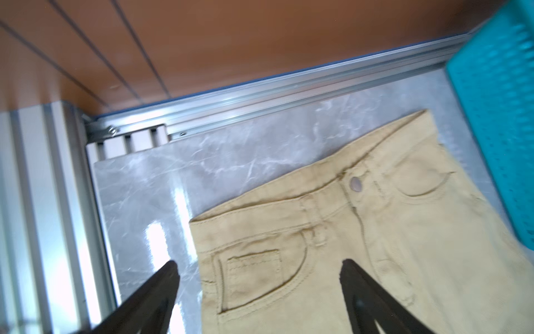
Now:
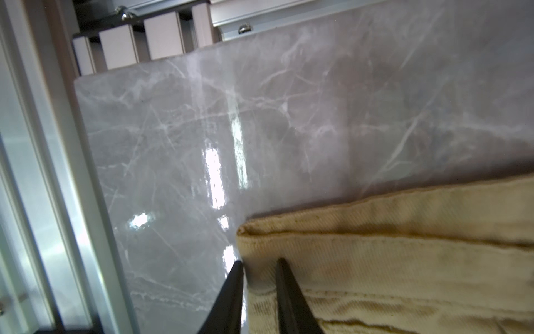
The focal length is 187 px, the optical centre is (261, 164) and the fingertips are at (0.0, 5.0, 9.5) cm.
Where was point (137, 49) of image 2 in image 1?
[126, 146]
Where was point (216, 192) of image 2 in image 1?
[173, 206]
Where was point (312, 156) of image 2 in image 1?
[217, 181]
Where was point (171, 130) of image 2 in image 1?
[149, 180]
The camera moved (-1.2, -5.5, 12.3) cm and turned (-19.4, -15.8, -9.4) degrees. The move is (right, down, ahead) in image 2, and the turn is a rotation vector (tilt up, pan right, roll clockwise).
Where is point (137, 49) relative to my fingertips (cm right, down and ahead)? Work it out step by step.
Match in image 1: (126, 146)
Lens distortion: small
Without the rotation = (126, 146) rotated by (19.4, 15.8, 9.4) degrees = (193, 67)
Shift in x = 193 - 137 = 56 px
Pixels from centre = 193 - 261 = -68 px
Depth = (focal length * move right - pixels from centre * move ahead) / shift = (187 * (-1.2) - (-68) * 12.3) / 56 = (-224.4 - (-836.4)) / 56 = 612 / 56 = 10.9 cm
Right of the camera ≈ -7.2 cm
Down from the camera ≈ -6.3 cm
From the fingertips = (right, down, depth) - fingertips = (-7.2, -6.3, 10.9) - (0.0, 5.0, 9.5) = (-7.2, -11.3, 1.4) cm
Between the fingers? no
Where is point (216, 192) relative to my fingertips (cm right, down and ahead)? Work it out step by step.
Match in image 1: (173, 206)
Lens distortion: small
Without the rotation = (173, 206) rotated by (19.4, 15.8, 9.4) degrees = (231, 131)
Shift in y = 131 - 192 = -61 px
Pixels from centre = 131 - 164 = -33 px
Depth = (focal length * move down - pixels from centre * move ahead) / shift = (187 * (-5.5) - (-33) * 12.3) / (-61) = (-1028.5 - (-405.9)) / (-61) = -622.6 / (-61) = 10.2 cm
Right of the camera = (x - centre x) * depth / focal length = (216 - 261) * 10.2 / 187 = -2.5 cm
Down from the camera = (y - centre y) * depth / focal length = (192 - 164) * 10.2 / 187 = 1.5 cm
From the fingertips = (right, down, depth) - fingertips = (-2.5, 1.5, 10.2) - (0.0, 5.0, 9.5) = (-2.5, -3.5, 0.7) cm
Between the fingers? no
